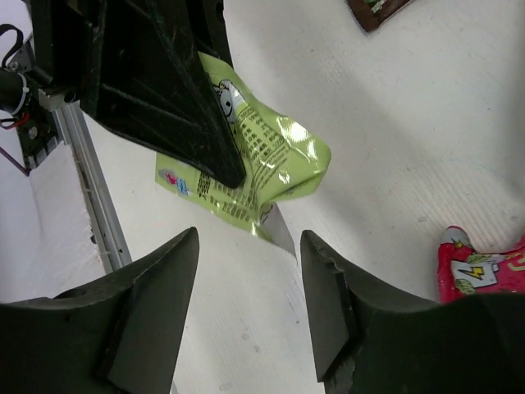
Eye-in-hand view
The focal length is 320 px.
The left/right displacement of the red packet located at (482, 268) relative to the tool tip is 14.8 centimetres right.
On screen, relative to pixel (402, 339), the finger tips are higher.
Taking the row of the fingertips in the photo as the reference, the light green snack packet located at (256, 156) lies above it.
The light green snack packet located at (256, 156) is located 3.8 centimetres from the end effector's fingertips.
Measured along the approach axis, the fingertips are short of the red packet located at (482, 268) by 1.6 centimetres.
